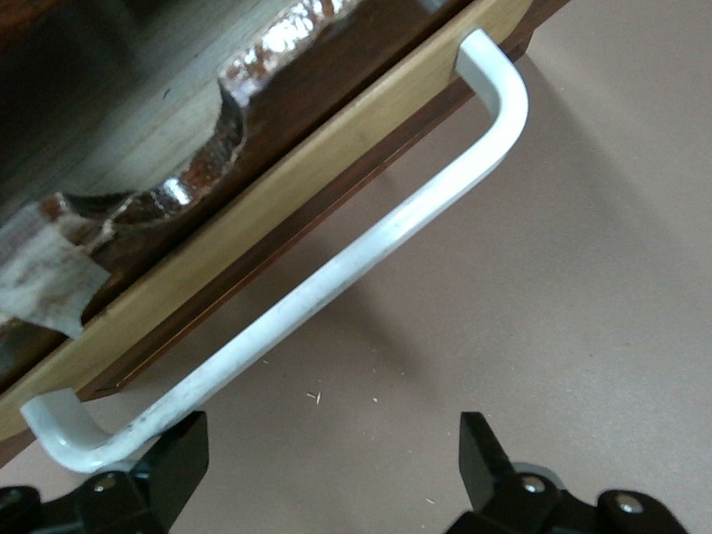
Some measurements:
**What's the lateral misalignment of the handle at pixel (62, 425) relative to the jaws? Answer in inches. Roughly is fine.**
Roughly 3 in left for the handle at pixel (62, 425).

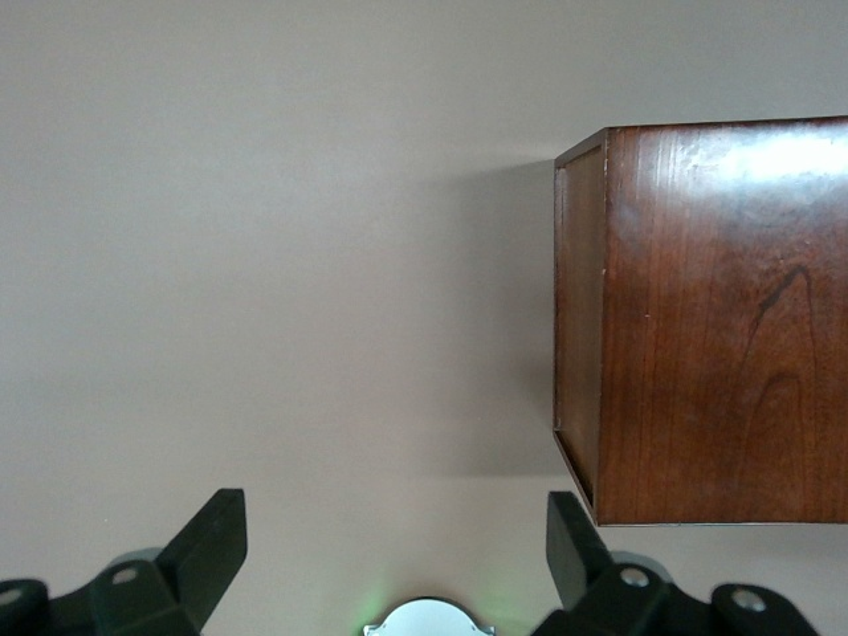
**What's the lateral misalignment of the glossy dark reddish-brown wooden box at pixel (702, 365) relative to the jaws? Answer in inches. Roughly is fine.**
Roughly 10 in right for the glossy dark reddish-brown wooden box at pixel (702, 365).

